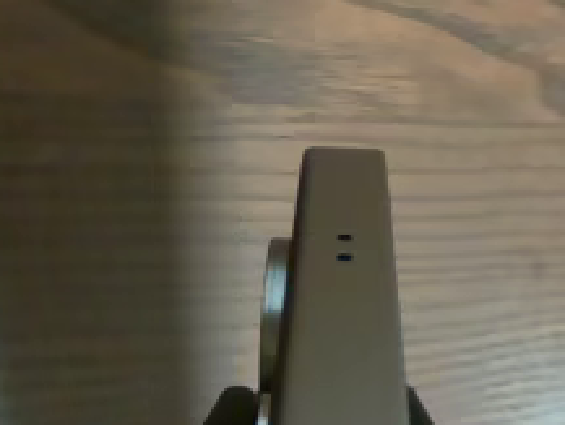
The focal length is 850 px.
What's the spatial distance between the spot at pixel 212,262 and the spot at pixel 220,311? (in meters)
0.010 m
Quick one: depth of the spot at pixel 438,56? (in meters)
0.165 m
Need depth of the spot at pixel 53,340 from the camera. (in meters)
0.140 m
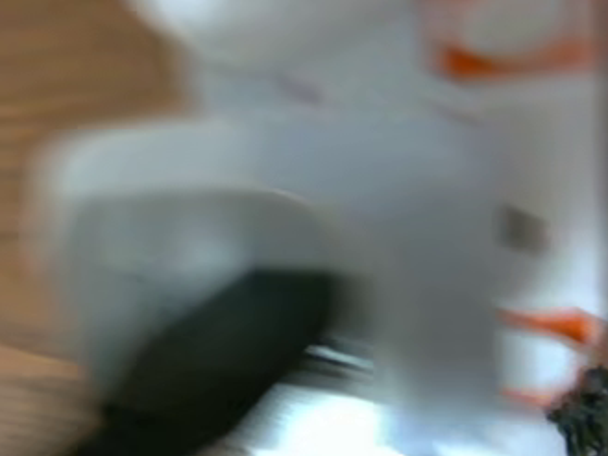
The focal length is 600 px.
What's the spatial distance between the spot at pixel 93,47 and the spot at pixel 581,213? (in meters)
0.110 m
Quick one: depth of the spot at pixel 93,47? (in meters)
0.138 m
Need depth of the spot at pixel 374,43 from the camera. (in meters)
0.088 m
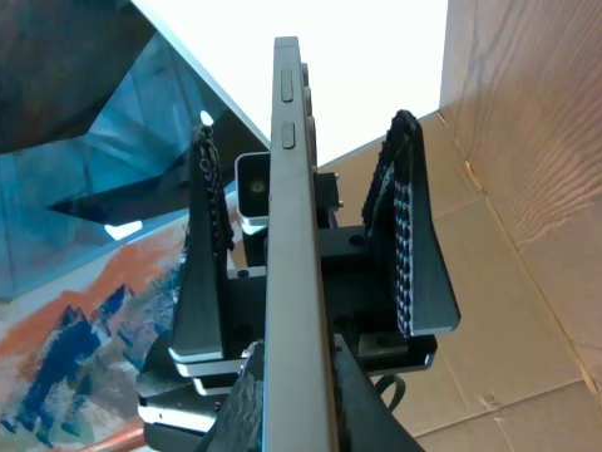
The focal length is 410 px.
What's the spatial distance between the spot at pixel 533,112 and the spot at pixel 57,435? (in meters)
1.184 m
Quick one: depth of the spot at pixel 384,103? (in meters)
0.816 m
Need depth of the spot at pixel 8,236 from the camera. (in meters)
0.939 m
